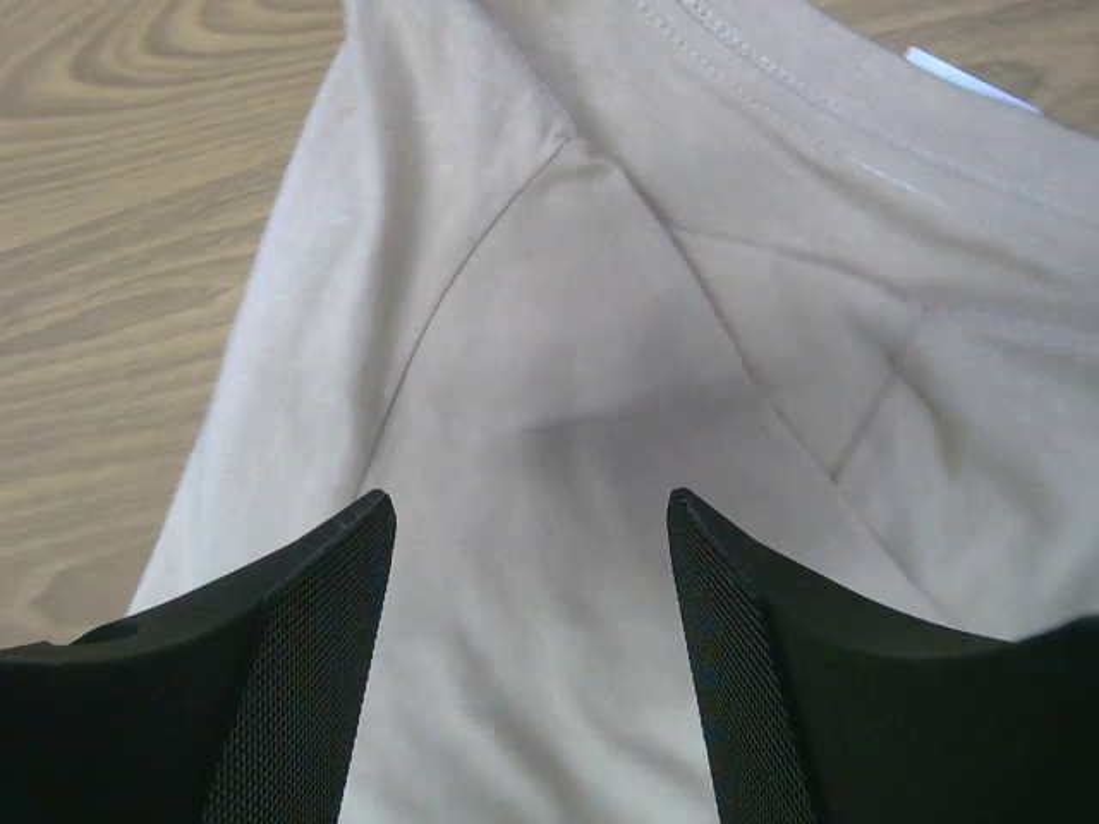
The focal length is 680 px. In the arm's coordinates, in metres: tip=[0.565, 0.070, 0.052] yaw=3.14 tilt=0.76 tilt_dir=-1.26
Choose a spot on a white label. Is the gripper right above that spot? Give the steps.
White label: pixel (914, 55)
Where the gripper would land: (572, 464)
Gap right in the image ≈ 0.080 m
Gap up in the image ≈ 0.097 m
Image right, in the arm's axes = (cos(yaw), sin(yaw)) = (cos(3.14), sin(3.14)) = (-1.000, 0.002)
Image up, in the arm's axes = (-sin(yaw), cos(yaw)) = (-0.002, -1.000)
Move = gap right × image right + gap up × image up = 0.080 × (-1.000, 0.002) + 0.097 × (-0.002, -1.000) = (-0.080, -0.097) m
Target = tip + move = (0.565, 0.070) + (-0.080, -0.097) = (0.485, -0.027) m
Length of the move = √((-0.080)² + (-0.097)²) = 0.126 m
Lined up (within 0.02 m)? 0.126 ≥ 0.02, so no
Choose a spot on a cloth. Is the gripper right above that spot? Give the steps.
Cloth: pixel (601, 256)
Where the gripper would land: (572, 464)
Gap right in the image ≈ 0.009 m
Gap up in the image ≈ 0.056 m
Image right, in the arm's axes = (cos(yaw), sin(yaw)) = (cos(3.14), sin(3.14)) = (-1.000, 0.002)
Image up, in the arm's axes = (-sin(yaw), cos(yaw)) = (-0.002, -1.000)
Move = gap right × image right + gap up × image up = 0.009 × (-1.000, 0.002) + 0.056 × (-0.002, -1.000) = (-0.009, -0.056) m
Target = tip + move = (0.565, 0.070) + (-0.009, -0.056) = (0.556, 0.014) m
Length of the move = √((-0.009)² + (-0.056)²) = 0.057 m
Lined up (within 0.02 m)? 0.057 ≥ 0.02, so no
